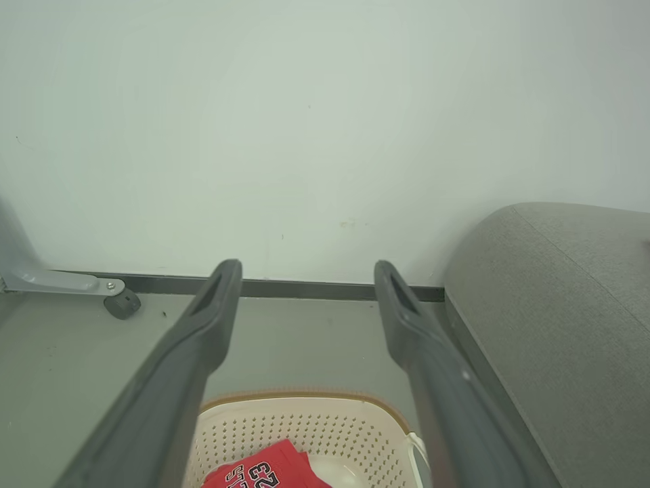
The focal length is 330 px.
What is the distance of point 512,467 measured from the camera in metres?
0.061

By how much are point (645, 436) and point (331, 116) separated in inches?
22.94

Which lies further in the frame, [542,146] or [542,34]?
[542,146]

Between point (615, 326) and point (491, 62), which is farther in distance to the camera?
point (491, 62)

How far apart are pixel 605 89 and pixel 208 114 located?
0.684 meters

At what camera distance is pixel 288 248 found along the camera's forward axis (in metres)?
0.694

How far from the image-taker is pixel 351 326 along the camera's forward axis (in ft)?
2.420

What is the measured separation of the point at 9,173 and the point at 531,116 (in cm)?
91.2

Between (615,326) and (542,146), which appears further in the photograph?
(542,146)

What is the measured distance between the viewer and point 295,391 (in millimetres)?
435

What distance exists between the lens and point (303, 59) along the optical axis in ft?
1.642

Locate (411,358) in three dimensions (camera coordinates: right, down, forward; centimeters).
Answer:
(2.5, 3.3, 9.4)

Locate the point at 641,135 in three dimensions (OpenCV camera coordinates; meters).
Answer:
(0.617, -0.211, 0.656)

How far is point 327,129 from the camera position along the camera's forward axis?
1.854 feet

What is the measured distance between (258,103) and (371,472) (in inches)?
23.07

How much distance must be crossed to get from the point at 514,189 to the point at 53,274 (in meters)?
0.922

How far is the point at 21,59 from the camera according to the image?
1.426 feet

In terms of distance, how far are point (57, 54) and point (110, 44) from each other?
0.079 meters

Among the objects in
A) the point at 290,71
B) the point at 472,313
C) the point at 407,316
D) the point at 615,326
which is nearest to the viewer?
the point at 407,316

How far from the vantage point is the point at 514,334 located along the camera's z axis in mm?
536

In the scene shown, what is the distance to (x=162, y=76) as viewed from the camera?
48.0 centimetres

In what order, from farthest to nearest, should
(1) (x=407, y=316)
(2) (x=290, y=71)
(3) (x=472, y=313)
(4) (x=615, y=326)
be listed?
(3) (x=472, y=313)
(2) (x=290, y=71)
(4) (x=615, y=326)
(1) (x=407, y=316)

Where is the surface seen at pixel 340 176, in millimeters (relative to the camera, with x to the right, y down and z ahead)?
(29, -124, 619)
